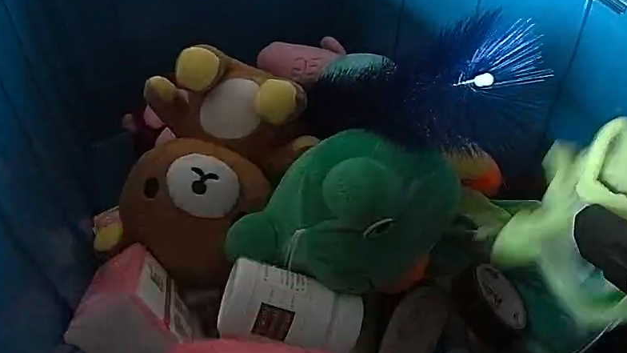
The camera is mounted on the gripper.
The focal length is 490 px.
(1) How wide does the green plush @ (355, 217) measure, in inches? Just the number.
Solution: 3.9
